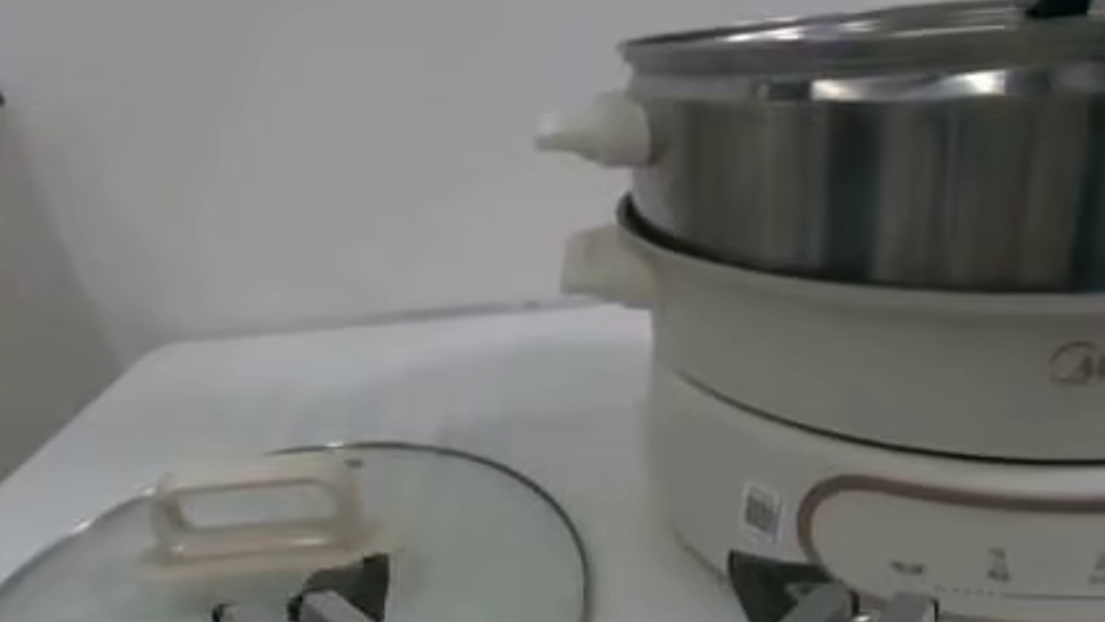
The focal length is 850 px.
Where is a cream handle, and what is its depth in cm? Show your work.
Pixel: (311, 471)
Endpoints: (152, 516), (357, 495)
Size in the image = √((357 - 152)² + (516 - 495)²) = 206 px
True size ≈ 9.1 cm
Depth = focal length × true size / size in the image = 850 × 9.1 / 206 = 37.5 cm
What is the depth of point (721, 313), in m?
0.313
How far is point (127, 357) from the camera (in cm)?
76.1
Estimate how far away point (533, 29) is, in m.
0.657
